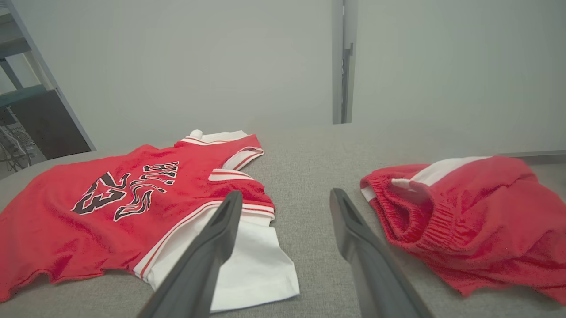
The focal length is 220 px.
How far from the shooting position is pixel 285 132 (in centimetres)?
46.8

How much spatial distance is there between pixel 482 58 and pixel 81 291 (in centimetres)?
109.2

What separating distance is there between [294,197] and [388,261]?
0.203 meters

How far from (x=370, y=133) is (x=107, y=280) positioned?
0.444 meters

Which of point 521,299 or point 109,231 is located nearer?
point 521,299

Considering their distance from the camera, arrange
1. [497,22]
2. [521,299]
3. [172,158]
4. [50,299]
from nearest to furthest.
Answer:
[521,299] → [50,299] → [172,158] → [497,22]

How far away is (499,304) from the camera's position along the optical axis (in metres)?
0.163

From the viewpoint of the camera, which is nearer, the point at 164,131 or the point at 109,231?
the point at 109,231

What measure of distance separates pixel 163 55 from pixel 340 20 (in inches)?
21.80

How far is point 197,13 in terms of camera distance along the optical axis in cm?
62.0

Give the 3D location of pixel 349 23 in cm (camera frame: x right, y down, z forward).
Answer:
(20.0, -45.5, 63.4)

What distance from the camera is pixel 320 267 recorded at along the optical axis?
0.199 meters

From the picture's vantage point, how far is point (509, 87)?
0.723m

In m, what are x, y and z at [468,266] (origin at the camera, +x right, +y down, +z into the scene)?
(0.142, 0.069, 0.161)

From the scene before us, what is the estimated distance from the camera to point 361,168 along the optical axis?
31.4cm

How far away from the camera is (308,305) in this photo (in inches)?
6.99

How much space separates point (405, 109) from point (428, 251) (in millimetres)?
755

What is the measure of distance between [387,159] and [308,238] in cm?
19.3

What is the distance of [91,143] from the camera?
0.829 meters

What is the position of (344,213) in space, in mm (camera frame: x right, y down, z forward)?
(26, 15, 91)

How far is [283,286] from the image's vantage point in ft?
0.604

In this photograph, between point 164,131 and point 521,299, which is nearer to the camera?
point 521,299

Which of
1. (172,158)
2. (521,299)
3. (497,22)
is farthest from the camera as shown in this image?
(497,22)
